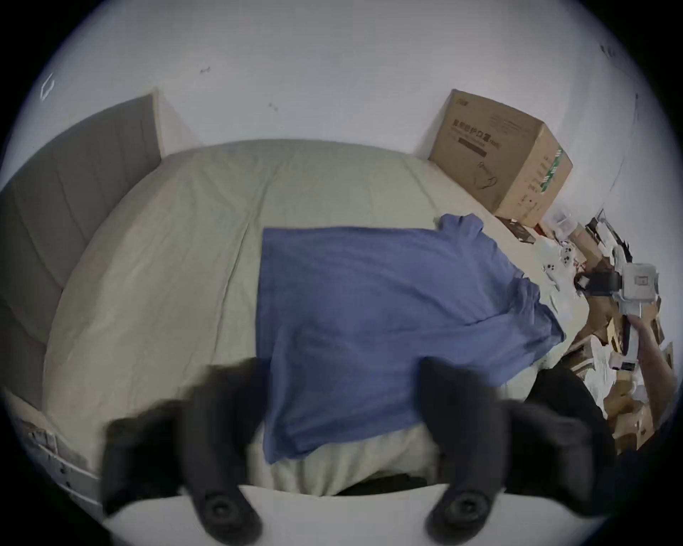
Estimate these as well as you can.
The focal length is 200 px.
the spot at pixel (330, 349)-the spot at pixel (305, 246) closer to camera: The spot at pixel (330, 349).
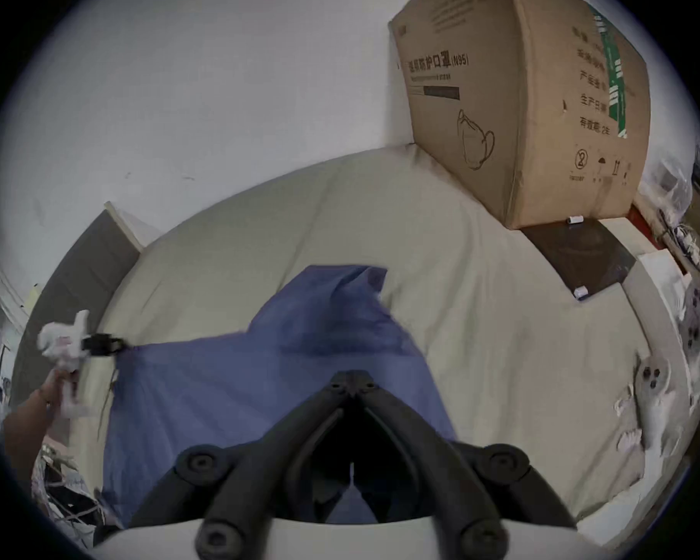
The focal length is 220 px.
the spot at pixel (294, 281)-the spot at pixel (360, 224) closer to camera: The spot at pixel (294, 281).
